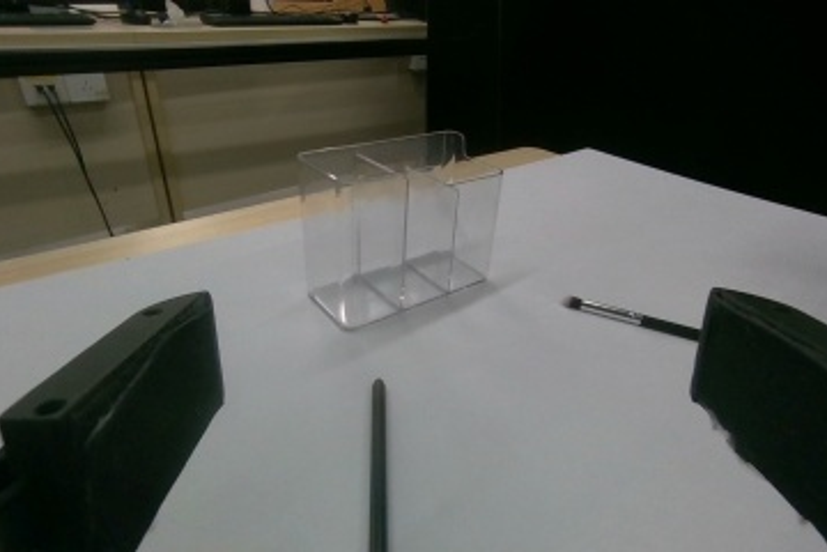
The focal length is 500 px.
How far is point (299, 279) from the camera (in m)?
0.372
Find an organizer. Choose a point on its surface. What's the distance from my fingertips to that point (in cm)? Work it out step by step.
Where the fingertips would meet: pixel (449, 309), depth: about 11.4 cm
Organizer: pixel (400, 198), depth: about 29.3 cm
Ahead = object depth - fingertip depth = 29.3 - 11.4 = 17.9 cm
Right of the fingertips: about -1.3 cm
Down from the fingertips: about -5.3 cm
Total distance = sqrt(ahead^2 + right^2 + down^2) = sqrt(17.9^2 + (-1.3)^2 + (-5.3)^2) = 18.7 cm
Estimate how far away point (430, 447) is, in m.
0.242
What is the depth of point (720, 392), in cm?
8.1
